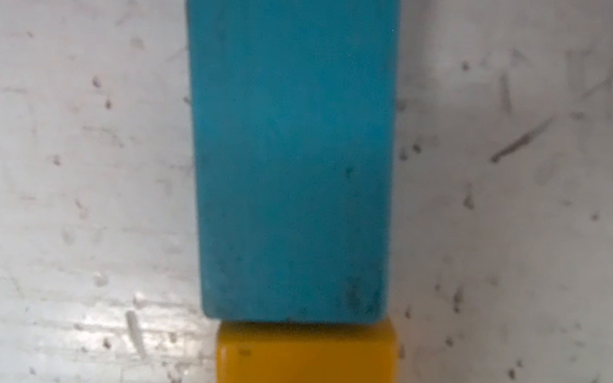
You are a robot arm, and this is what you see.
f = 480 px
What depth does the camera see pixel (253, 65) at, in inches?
2.8 inches

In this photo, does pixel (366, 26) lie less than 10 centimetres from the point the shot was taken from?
Yes

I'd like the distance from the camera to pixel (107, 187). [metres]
0.087 metres

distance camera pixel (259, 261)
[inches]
2.9 inches

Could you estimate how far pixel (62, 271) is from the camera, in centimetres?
9.0 centimetres

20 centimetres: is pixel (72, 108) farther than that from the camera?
No

